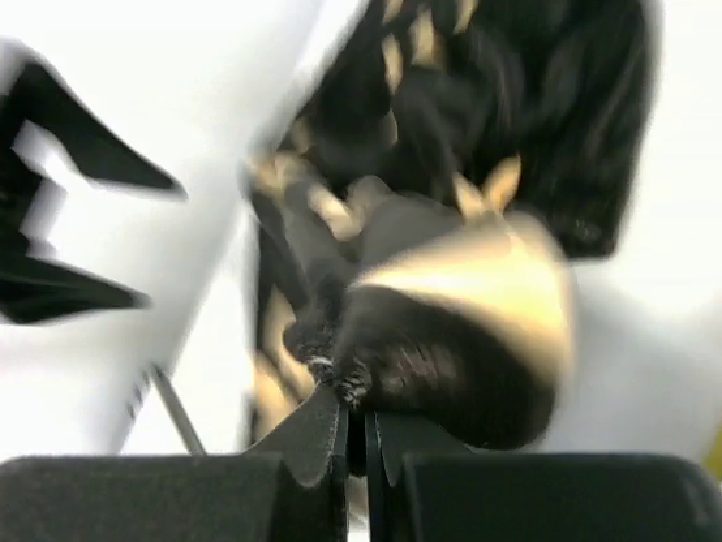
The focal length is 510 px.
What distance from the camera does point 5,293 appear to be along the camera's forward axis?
0.308 meters

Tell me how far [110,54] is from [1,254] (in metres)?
0.437

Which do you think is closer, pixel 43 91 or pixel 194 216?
pixel 43 91

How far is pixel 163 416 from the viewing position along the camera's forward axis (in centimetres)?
69.7

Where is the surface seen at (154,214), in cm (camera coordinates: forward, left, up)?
(70.3, 28.2, 7.7)

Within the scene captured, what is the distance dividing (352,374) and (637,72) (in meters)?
0.309

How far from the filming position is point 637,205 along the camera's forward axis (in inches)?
12.04

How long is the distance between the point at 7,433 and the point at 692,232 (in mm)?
833

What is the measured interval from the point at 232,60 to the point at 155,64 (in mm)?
101

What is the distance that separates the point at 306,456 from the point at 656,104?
333 mm

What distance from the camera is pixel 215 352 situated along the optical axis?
2.116 ft

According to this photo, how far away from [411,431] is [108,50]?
692 mm

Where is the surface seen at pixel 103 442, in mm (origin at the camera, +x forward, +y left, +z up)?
(781, 398, -265)

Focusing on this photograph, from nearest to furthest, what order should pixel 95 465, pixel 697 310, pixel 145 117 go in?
pixel 95 465 → pixel 697 310 → pixel 145 117

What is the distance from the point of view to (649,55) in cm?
31.9

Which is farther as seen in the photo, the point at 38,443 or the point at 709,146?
the point at 38,443

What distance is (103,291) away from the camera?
333mm

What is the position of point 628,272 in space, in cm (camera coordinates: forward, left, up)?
(29.9, -15.8, -0.1)

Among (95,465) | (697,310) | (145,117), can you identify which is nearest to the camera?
(95,465)

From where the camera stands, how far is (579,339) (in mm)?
308

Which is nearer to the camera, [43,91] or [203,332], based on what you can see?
[43,91]

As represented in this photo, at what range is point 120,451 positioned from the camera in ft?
2.542

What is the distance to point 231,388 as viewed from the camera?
59.4cm
